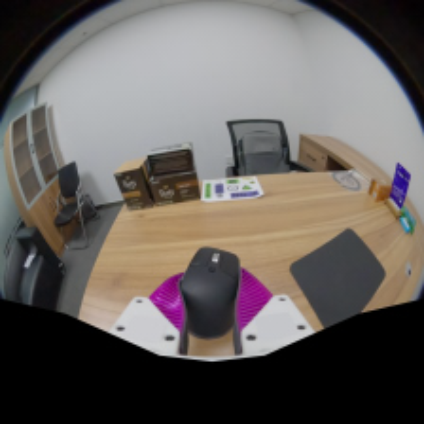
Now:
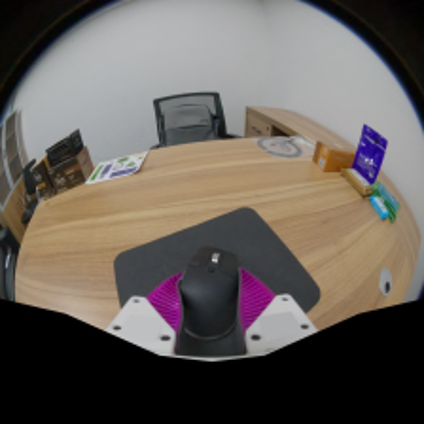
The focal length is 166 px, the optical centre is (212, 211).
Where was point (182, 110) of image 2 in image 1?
[258, 137]
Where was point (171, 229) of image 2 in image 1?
[318, 243]
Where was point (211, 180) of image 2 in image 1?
[322, 209]
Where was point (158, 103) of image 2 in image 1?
[231, 125]
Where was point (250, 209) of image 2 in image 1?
[351, 230]
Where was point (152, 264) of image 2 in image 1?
[318, 265]
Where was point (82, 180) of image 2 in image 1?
[196, 197]
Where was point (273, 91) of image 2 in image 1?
[317, 118]
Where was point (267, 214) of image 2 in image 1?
[358, 232]
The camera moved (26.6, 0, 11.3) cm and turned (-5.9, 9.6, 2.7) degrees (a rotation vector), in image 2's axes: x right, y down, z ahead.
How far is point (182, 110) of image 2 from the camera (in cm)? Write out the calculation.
Match in image 1: (258, 137)
Lens distortion: too large to triangulate
Estimated depth ≈ 77.3 cm
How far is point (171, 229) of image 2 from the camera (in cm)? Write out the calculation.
Match in image 1: (318, 243)
Lens distortion: too large to triangulate
Estimated depth ≈ 26.7 cm
